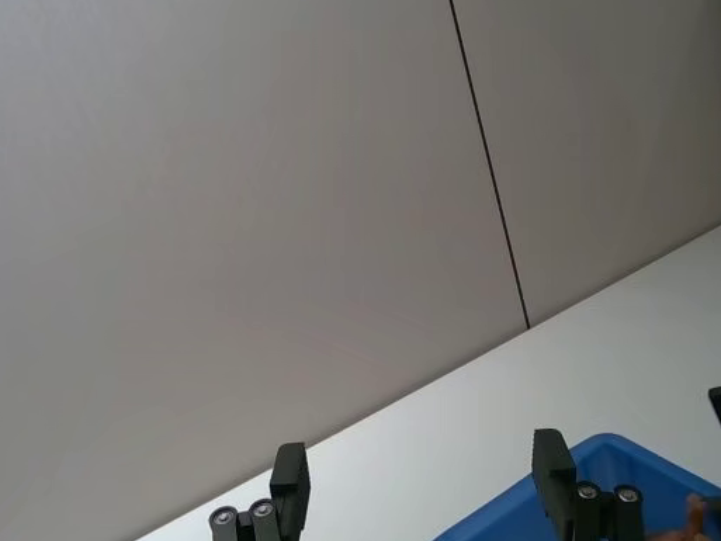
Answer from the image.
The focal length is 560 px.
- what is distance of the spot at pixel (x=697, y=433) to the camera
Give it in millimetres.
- around 410 mm
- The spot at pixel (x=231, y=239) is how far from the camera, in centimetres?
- around 50.4 cm
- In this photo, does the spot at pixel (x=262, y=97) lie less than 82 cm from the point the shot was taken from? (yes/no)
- yes
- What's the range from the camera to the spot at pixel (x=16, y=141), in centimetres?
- around 43.0 cm
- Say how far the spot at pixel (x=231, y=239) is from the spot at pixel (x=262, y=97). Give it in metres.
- around 0.129 m
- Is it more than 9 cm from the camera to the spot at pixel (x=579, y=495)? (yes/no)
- yes
